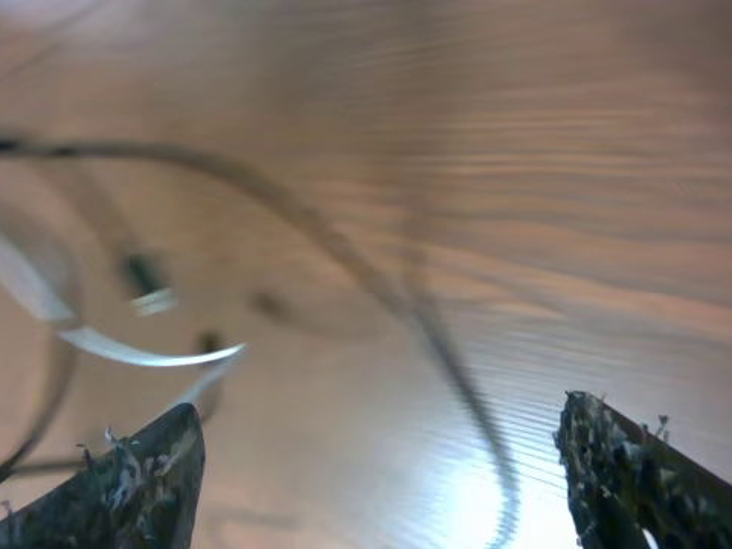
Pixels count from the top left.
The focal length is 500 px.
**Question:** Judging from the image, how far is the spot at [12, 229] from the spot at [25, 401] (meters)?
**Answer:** That's roughly 0.234 m.

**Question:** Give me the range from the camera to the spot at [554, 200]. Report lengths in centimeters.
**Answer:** Somewhere near 27.3 cm.

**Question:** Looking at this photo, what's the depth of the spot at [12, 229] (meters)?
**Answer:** I'd say 0.674 m.

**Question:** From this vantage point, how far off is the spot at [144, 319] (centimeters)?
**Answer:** Roughly 48.9 cm from the viewpoint.

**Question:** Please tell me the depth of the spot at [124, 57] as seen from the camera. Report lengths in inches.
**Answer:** That's 21.1 in.

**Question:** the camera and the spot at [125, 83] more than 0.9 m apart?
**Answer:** nope

